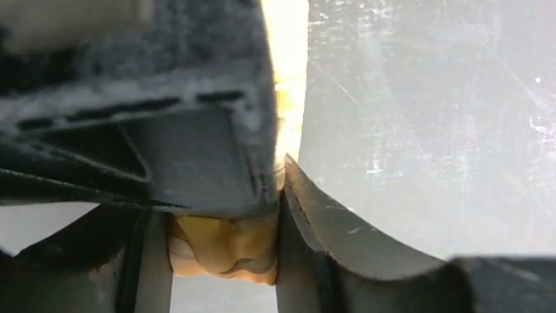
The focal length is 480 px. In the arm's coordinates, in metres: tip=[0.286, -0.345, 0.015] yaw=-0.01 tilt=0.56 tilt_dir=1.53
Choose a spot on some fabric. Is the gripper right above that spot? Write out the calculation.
Fabric: pixel (229, 249)
Going straight down, the gripper lands at: (223, 161)
Offset right in the image ≈ 0.001 m
Offset up in the image ≈ -0.010 m
Image right, in the arm's axes = (cos(yaw), sin(yaw)) = (cos(-0.01), sin(-0.01)) = (1.000, -0.010)
Image up, in the arm's axes = (-sin(yaw), cos(yaw)) = (0.010, 1.000)
Move = offset right * image right + offset up * image up = 0.001 * (1.000, -0.010) + (-0.010) * (0.010, 1.000) = (0.001, -0.010) m
Goal = tip + move = (0.286, -0.345) + (0.001, -0.010) = (0.287, -0.355) m
Distance to move = sqrt(0.001^2 + (-0.010)^2) = 0.010 m
Lined up (within 0.02 m)? 0.010 < 0.02, so yes
